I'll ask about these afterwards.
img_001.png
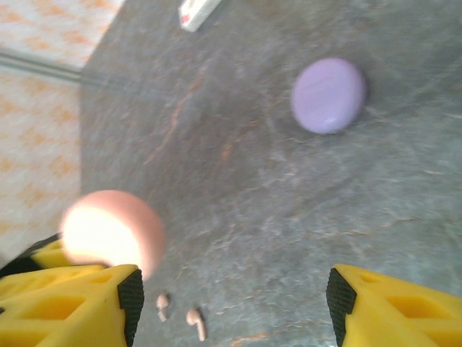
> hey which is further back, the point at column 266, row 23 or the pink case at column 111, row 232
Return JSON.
{"value": "point at column 266, row 23"}
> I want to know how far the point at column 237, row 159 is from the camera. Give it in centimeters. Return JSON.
{"value_cm": 27.0}
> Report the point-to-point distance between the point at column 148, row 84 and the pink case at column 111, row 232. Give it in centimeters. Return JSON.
{"value_cm": 34.4}
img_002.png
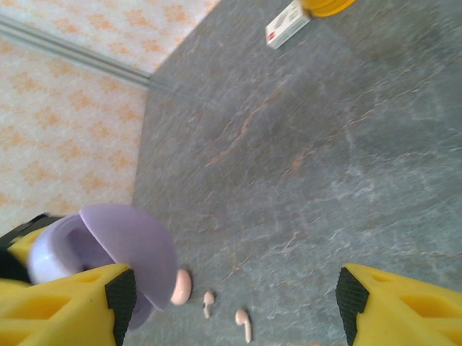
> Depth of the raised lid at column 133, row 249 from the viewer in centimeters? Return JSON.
{"value_cm": 10.2}
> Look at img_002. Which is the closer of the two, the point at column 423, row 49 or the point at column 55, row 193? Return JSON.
{"value": "point at column 423, row 49"}
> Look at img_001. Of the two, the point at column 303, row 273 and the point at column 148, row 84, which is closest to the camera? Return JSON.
{"value": "point at column 303, row 273"}
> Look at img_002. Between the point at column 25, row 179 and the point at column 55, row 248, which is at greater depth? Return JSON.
{"value": "point at column 25, row 179"}
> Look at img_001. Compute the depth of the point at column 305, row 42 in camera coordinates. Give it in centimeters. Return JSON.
{"value_cm": 21.7}
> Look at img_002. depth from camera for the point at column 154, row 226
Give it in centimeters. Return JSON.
{"value_cm": 11.4}
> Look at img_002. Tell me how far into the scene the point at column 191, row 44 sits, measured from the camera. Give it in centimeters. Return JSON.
{"value_cm": 59.2}
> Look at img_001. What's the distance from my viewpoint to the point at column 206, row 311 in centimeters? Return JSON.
{"value_cm": 29.6}
